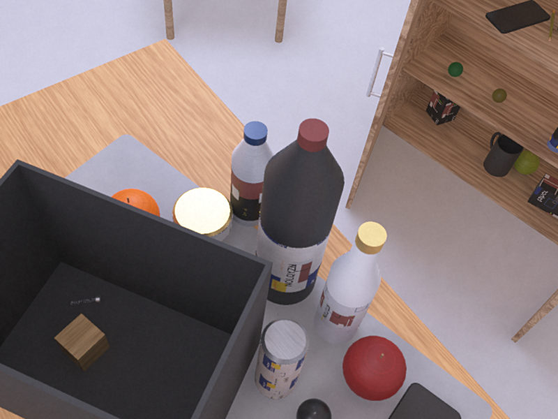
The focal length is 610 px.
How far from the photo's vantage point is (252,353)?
0.758 meters

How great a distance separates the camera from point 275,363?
0.653m

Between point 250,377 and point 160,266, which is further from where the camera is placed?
point 250,377

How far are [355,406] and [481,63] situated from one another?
4.426ft

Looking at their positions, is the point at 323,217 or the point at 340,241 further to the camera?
the point at 340,241

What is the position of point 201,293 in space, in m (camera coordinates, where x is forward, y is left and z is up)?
(0.731, 0.092, -0.101)

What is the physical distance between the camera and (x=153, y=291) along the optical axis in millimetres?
787

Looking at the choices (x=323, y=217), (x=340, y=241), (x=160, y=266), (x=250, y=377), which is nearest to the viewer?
(x=323, y=217)

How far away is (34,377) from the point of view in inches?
29.32

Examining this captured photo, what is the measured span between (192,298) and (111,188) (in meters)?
0.255

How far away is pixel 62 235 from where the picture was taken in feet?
2.493

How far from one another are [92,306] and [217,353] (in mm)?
177

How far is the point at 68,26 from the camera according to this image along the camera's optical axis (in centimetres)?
211.6

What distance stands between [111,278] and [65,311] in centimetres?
7.2

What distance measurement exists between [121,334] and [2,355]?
0.145 m

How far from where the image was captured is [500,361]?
1.568 m

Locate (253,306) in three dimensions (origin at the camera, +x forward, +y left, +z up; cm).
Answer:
(59.9, 2.5, -9.6)

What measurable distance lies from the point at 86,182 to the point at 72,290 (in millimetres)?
179

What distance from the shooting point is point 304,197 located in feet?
2.066

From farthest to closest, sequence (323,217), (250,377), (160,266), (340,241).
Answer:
(340,241), (250,377), (160,266), (323,217)

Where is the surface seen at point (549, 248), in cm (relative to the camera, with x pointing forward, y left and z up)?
(177.5, -78.8, -11.3)

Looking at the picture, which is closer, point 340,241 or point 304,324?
point 304,324

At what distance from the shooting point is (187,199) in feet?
2.855
